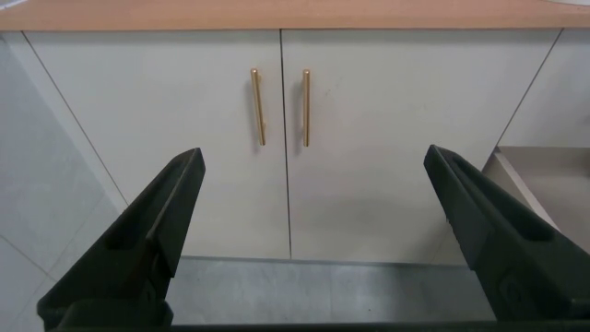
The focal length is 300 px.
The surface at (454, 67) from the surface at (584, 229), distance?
It comes to 21.0 inches.
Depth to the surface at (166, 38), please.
The depth is 17.9 inches.
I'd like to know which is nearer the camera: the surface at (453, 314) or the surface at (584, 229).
The nearer one is the surface at (584, 229).
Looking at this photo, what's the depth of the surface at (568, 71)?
Somewhere near 18.5 inches.
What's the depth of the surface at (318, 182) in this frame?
25.8 inches or so.
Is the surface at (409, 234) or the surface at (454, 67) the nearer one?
The nearer one is the surface at (454, 67).
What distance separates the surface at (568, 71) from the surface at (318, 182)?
That's roughly 18.2 inches.
